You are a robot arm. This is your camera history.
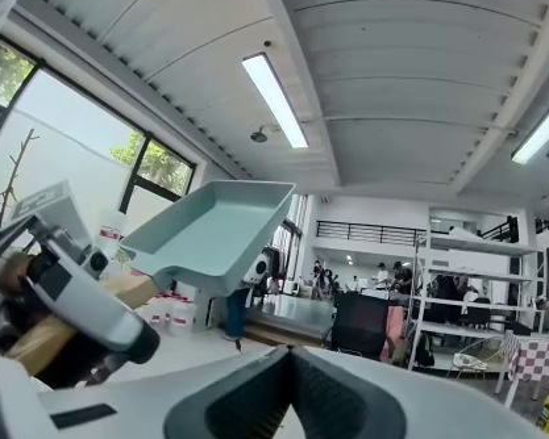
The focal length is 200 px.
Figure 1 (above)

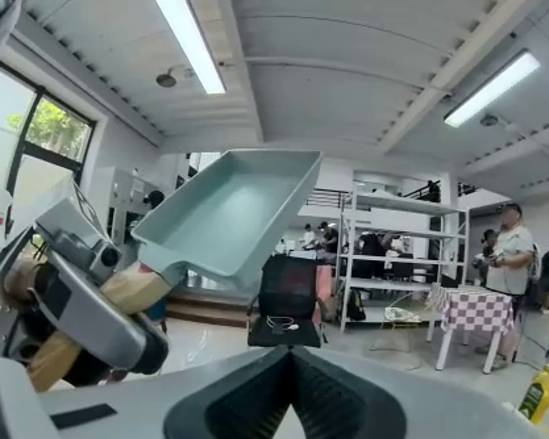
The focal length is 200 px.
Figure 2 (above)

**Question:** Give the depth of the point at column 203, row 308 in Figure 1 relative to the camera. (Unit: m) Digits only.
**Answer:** 2.7

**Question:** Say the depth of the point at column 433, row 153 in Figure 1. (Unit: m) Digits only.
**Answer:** 2.3

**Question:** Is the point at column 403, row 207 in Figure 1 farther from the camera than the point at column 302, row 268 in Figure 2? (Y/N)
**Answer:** Y.

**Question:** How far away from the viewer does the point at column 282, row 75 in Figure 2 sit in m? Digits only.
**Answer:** 2.1

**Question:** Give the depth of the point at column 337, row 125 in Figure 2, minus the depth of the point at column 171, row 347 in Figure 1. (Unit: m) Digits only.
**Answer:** 0.9

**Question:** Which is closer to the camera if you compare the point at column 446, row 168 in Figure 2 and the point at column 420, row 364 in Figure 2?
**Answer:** point at column 420, row 364 in Figure 2

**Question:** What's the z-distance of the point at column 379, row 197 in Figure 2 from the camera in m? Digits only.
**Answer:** 2.7

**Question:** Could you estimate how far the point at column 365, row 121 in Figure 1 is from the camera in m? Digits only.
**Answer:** 2.2

